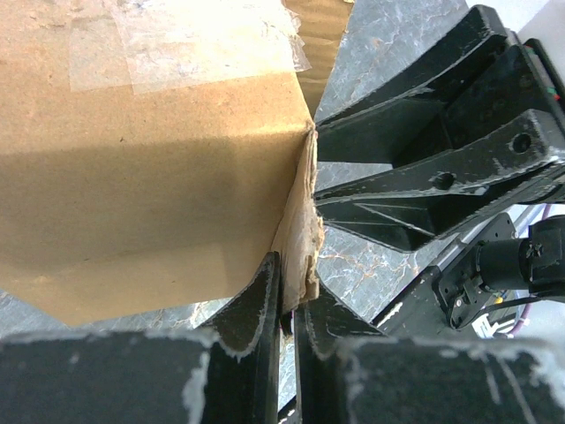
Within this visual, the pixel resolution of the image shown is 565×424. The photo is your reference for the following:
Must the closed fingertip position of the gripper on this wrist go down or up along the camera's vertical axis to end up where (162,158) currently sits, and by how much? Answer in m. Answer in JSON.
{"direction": "up", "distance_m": 0.034}

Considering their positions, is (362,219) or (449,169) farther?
(362,219)

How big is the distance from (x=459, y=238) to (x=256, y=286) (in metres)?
0.457

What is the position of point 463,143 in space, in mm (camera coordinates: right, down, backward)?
(90, -34, -187)

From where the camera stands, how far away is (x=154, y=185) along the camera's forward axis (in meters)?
0.117

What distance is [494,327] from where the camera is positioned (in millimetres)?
495

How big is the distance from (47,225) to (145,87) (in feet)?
0.194

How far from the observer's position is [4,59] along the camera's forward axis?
0.348ft

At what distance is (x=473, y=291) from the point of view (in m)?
0.467

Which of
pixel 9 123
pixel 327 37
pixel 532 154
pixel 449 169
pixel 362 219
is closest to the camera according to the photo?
pixel 9 123

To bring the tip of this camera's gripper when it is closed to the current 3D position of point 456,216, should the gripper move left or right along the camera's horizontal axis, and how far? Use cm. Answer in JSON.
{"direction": "right", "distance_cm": 8.5}

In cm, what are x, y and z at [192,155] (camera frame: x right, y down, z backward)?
(-2.5, -1.6, -10.6)

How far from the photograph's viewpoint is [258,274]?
116 millimetres

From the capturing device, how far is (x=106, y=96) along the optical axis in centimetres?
10.4

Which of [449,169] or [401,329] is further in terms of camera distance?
[401,329]

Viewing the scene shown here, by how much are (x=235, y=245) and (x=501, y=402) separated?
14.1cm

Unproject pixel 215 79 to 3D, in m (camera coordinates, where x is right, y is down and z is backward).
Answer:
(-0.019, -0.037, -0.108)

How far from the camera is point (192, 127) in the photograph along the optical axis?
102mm

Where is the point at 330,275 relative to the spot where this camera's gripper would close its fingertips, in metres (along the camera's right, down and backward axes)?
(0.046, 0.043, -0.226)

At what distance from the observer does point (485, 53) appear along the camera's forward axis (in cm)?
16.8

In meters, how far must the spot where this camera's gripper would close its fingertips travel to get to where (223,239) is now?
0.029

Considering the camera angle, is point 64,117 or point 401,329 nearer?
point 64,117

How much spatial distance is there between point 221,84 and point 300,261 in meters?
0.054

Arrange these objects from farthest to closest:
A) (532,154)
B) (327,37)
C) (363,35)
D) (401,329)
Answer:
(363,35) → (401,329) → (327,37) → (532,154)

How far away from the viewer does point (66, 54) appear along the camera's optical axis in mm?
108

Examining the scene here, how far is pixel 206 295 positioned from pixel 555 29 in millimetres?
217

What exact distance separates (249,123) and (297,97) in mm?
16
